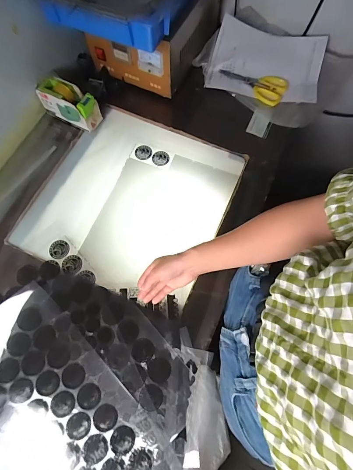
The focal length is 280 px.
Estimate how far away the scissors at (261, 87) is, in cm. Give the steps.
Opposite edges: (219, 71), (284, 94)
Physical size across the line of sight ≈ 18.2 cm
Size in the image = √((284 - 219)² + (94 - 71)²) = 69 px
Distance = focal length · physical size / size in the image = 280 · 18.2 / 69 = 73.9 cm
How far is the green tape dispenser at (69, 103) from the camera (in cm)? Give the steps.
Opposite edges: (38, 84), (101, 122)
Physical size across the line of sight ≈ 17.3 cm
Size in the image = √((101 - 38)² + (122 - 84)²) = 74 px
Distance = focal length · physical size / size in the image = 280 · 17.3 / 74 = 65.5 cm
